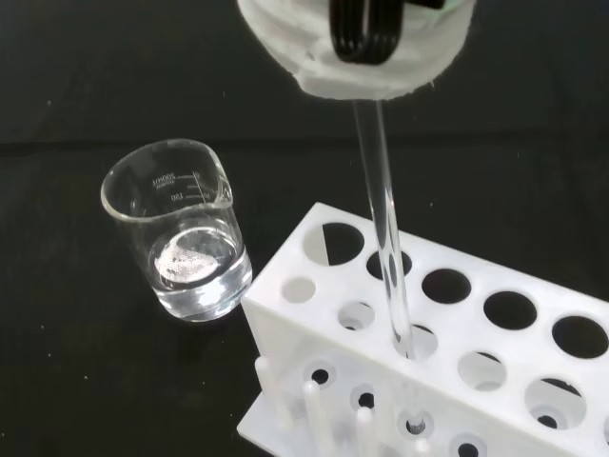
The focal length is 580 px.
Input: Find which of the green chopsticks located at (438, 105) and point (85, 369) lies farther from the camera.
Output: not in frame
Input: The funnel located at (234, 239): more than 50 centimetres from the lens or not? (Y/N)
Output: not found
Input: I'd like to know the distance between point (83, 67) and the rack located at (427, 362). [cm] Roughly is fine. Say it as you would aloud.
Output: fifty-three centimetres
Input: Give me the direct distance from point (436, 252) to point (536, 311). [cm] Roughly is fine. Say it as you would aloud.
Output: five centimetres
